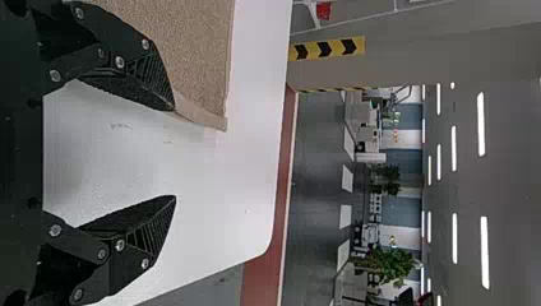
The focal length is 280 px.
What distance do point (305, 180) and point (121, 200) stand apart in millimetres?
3566

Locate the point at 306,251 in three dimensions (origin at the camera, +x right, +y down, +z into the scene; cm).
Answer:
(44.8, 139.4, 385.1)

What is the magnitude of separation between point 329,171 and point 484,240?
315.2cm

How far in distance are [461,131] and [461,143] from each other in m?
0.30

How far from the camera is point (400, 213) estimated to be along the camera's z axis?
1457.3 centimetres

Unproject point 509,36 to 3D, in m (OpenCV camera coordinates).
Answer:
(1.529, -0.752, 1.788)

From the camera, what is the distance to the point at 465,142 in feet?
21.88

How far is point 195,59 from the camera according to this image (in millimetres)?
277

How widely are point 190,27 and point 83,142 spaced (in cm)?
15.0

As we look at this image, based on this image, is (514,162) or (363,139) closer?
(514,162)

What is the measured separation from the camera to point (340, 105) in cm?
597.9

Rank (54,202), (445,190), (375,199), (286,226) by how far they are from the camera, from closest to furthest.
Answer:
(54,202), (286,226), (445,190), (375,199)

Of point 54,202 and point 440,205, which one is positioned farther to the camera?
point 440,205

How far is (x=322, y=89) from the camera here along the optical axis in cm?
287.8

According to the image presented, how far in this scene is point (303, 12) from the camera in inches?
89.54

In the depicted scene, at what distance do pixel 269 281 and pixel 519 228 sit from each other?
11.864 feet

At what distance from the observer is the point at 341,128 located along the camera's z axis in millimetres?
6169

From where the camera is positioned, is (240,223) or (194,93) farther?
(240,223)

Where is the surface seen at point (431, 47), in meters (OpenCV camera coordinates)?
(1.134, -0.752, 1.982)

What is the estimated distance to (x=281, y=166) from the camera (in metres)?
2.87

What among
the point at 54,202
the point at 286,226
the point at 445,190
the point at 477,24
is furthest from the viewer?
the point at 445,190

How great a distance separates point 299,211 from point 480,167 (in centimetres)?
441.5

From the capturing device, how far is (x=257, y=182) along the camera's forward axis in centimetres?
42.2
